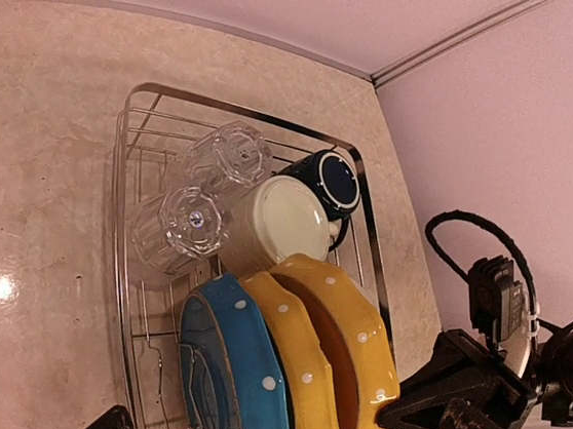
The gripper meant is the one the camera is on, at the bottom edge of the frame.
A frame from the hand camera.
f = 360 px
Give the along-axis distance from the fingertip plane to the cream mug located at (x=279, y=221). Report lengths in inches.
It's 10.1 inches.
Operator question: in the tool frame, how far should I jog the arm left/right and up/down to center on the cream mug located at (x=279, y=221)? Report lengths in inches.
To line the gripper up with the cream mug located at (x=279, y=221) in its own frame, it should move 0.1 inches to the left and 1.6 inches down.
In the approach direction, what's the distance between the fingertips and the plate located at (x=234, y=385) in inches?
Close to 3.0 inches.
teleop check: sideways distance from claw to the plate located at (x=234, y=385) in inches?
Roughly 1.1 inches to the left for the plate located at (x=234, y=385).
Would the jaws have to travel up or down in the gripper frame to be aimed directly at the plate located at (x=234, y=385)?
To aim directly at the plate located at (x=234, y=385), the end effector must shift, in its own frame, down.
